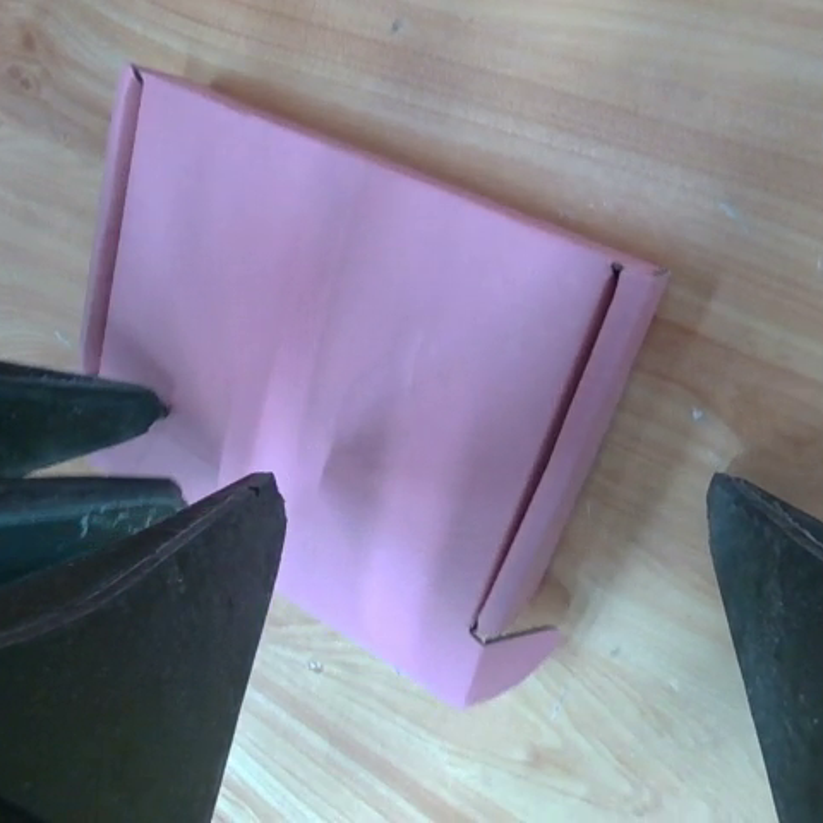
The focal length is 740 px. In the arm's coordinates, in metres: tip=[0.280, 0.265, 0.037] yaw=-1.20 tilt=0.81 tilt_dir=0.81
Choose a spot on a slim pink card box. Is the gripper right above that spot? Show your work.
Slim pink card box: pixel (381, 338)
Going straight down, the gripper lands at: (469, 496)
Offset right in the image ≈ -0.018 m
Offset up in the image ≈ 0.032 m
Image right, in the arm's axes = (cos(yaw), sin(yaw)) = (cos(-1.20), sin(-1.20)) = (0.362, -0.932)
Image up, in the arm's axes = (-sin(yaw), cos(yaw)) = (0.932, 0.362)
Move = offset right * image right + offset up * image up = -0.018 * (0.362, -0.932) + 0.032 * (0.932, 0.362) = (0.023, 0.028) m
Target = tip + move = (0.280, 0.265) + (0.023, 0.028) = (0.303, 0.293) m
Length of the move = sqrt(0.023^2 + 0.028^2) = 0.036 m
Lined up (within 0.02 m)? 0.036 >= 0.02, so no
